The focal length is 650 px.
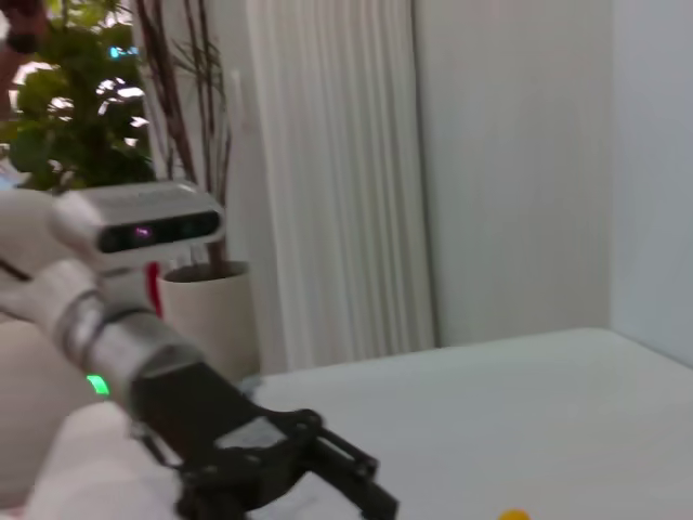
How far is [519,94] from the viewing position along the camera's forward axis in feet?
3.718

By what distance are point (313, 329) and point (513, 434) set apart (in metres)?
1.187

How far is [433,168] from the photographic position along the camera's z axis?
158.8cm

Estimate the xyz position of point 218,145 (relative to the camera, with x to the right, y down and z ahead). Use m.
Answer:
(-0.452, -0.387, 2.194)

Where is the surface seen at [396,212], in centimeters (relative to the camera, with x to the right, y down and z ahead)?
(10.9, -12.4, 165.7)

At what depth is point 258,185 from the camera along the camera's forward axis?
65.80 inches

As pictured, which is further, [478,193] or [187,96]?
[187,96]

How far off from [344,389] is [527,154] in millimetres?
649

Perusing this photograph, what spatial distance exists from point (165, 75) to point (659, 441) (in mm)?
1930

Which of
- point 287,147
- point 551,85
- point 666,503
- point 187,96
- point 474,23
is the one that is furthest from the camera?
point 187,96

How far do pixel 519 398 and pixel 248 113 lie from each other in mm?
1208

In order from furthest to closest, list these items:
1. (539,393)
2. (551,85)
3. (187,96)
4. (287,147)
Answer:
1. (187,96)
2. (287,147)
3. (551,85)
4. (539,393)

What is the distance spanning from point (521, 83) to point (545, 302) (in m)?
0.378

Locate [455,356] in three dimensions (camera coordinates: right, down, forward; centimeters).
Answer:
(11.0, 10.4, 71.3)

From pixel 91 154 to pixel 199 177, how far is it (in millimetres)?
930

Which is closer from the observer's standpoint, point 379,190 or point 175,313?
point 379,190

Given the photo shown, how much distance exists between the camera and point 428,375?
66.8cm

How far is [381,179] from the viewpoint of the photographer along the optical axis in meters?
1.627

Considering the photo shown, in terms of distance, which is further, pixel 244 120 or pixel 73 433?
pixel 244 120

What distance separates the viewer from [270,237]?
1645 millimetres

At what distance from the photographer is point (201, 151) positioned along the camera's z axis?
2206 millimetres

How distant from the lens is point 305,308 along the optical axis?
1680mm

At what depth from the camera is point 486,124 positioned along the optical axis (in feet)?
4.160
